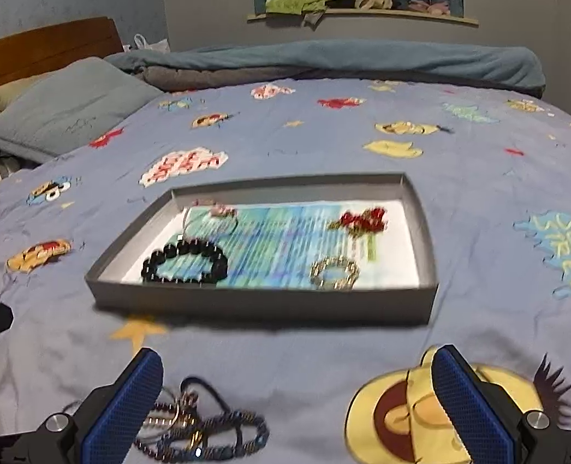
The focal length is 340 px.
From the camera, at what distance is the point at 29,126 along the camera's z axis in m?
0.75

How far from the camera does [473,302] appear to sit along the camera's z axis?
0.22m

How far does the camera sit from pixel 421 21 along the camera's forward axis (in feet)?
6.03

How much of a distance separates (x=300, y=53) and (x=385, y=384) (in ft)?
4.09

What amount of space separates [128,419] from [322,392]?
14.3 cm

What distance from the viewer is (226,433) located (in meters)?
0.19

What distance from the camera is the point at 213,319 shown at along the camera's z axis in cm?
25.1

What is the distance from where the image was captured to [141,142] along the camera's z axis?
0.74 metres

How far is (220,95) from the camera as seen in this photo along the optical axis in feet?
3.47

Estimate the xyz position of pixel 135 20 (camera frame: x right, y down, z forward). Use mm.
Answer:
(-1002, -1441, 1768)

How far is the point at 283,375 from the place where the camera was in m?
0.20

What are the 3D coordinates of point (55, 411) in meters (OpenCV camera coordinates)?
(-0.195, 0.145, 0.202)

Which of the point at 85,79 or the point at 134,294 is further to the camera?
the point at 85,79

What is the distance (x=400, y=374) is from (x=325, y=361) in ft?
0.16

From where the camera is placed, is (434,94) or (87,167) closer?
(87,167)

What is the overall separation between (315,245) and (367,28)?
224.6cm

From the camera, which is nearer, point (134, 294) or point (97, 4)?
point (134, 294)
